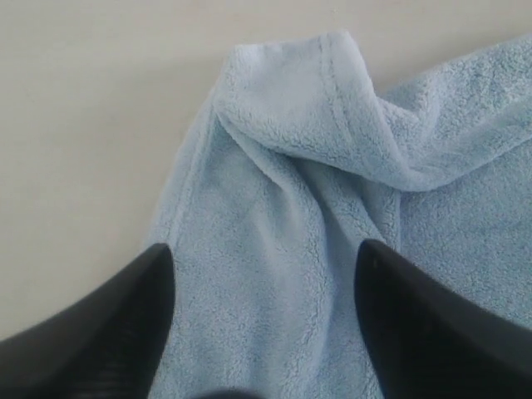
### Measure the gap from the fingertips to the towel at <302, 164>.
A: 33 cm
B: 8 cm
C: 16 cm
C: 16 cm

